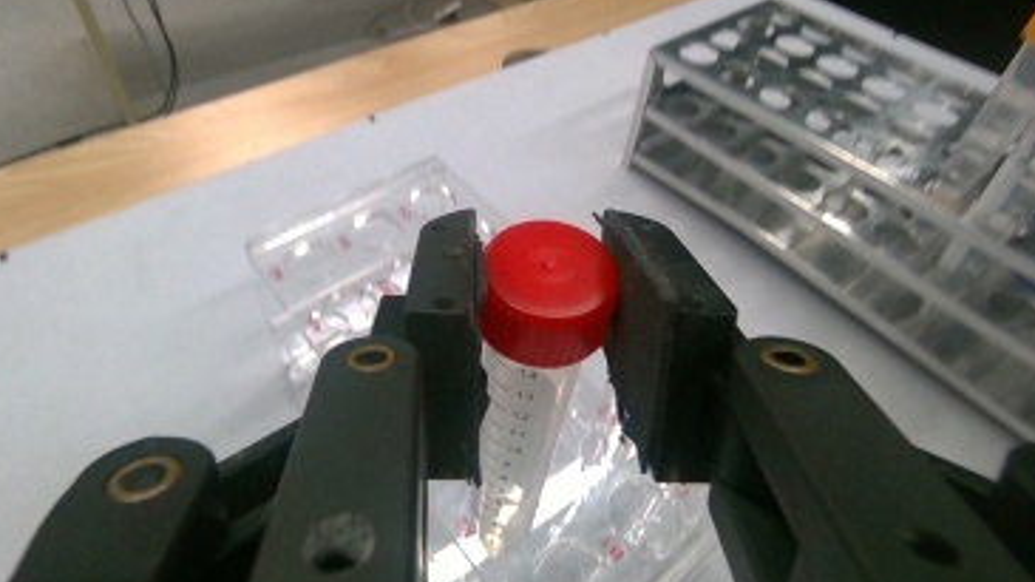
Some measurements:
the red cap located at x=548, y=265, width about 1.8 centimetres
